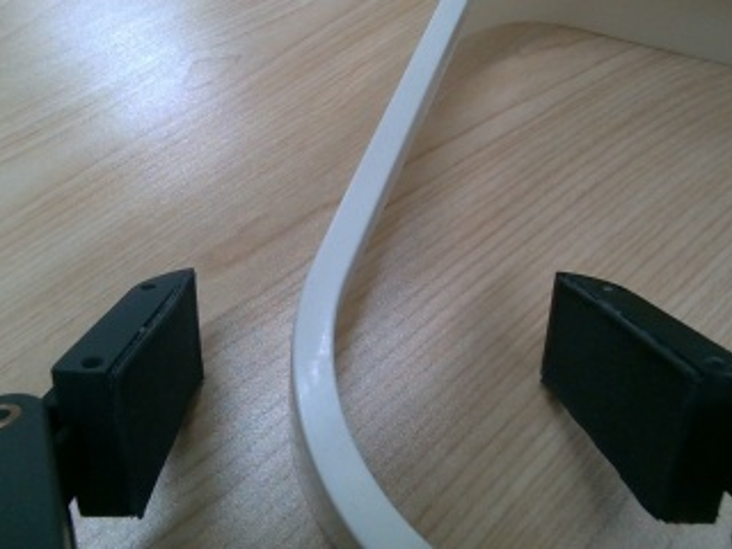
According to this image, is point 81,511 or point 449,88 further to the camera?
point 449,88

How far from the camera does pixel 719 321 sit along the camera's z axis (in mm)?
117

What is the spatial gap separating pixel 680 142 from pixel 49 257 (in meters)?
0.169

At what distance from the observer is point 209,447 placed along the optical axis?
0.096m

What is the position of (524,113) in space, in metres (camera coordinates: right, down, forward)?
(0.045, -0.047, 0.146)

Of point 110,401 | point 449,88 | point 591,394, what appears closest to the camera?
point 110,401

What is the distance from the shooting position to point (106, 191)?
0.404ft

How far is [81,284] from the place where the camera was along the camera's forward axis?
0.110 metres

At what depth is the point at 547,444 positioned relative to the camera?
10.1 centimetres

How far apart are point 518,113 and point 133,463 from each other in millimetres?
132

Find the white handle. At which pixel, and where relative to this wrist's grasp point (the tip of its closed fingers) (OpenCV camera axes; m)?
(364, 195), offset (-0.001, -0.022, -0.025)

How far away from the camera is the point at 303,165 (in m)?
0.131

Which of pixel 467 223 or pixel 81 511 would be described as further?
pixel 467 223

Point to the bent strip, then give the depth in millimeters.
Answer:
(348,250), 82 millimeters

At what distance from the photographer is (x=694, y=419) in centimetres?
6.4

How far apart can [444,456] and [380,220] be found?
0.186 feet

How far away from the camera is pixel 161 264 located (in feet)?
0.375

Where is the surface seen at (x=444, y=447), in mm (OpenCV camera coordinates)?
(15, 34, 99)

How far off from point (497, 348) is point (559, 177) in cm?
5.4
